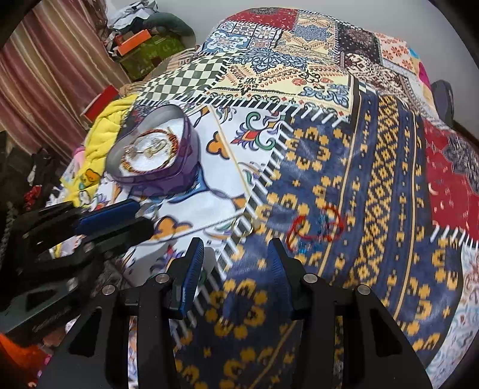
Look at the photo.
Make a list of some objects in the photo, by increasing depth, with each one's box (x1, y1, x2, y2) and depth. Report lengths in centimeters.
- red string bracelet: [286, 205, 344, 251]; 12.7 cm
- gold ring: [232, 213, 254, 238]; 13.3 cm
- purple heart-shaped tin: [105, 104, 200, 197]; 14.3 cm
- beaded bracelet: [121, 127, 179, 174]; 16.3 cm
- yellow cloth: [63, 95, 137, 207]; 39.1 cm
- red box: [81, 85, 119, 123]; 82.0 cm
- green box: [119, 35, 185, 81]; 110.0 cm

